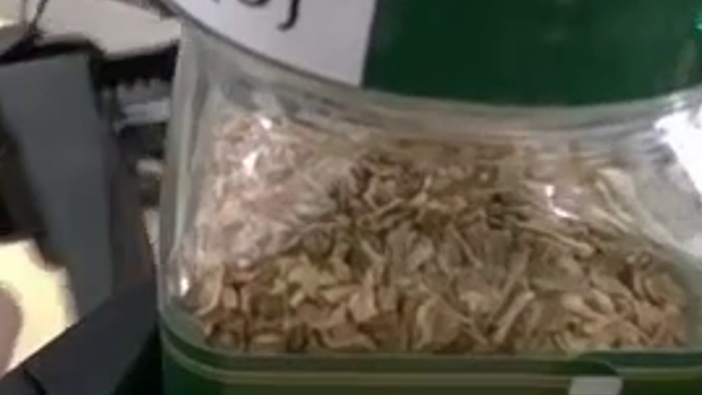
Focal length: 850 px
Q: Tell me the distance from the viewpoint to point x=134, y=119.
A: About 19.4 cm
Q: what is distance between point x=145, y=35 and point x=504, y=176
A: About 234.9 cm
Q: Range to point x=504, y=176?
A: About 5.9 cm
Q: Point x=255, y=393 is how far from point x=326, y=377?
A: About 0.5 cm
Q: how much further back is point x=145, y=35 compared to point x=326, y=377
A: About 222.7 cm
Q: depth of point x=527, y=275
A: About 6.2 cm
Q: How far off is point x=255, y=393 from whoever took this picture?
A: About 6.4 cm
